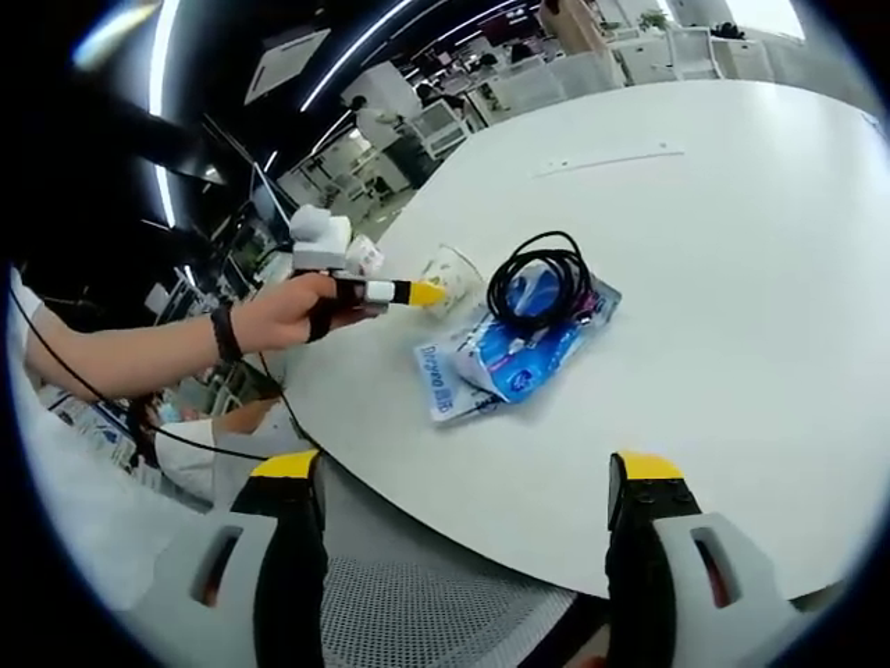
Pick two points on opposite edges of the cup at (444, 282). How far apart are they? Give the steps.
True size ≈ 6.0 cm
Edge pixels: (427, 265), (461, 299)
Size in pixels = sqrt((461 - 427)^2 + (299 - 265)^2) = 48 px
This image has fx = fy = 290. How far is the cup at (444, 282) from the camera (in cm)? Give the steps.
Depth = focal length * true size / size in pixels = 290 * 6.0 / 48 = 36.2 cm
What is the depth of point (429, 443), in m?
0.28
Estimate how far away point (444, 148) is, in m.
2.70
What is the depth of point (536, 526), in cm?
17.8
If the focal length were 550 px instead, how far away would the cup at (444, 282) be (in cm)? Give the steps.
Depth = focal length * true size / size in pixels = 550 * 6.0 / 48 = 68.8 cm
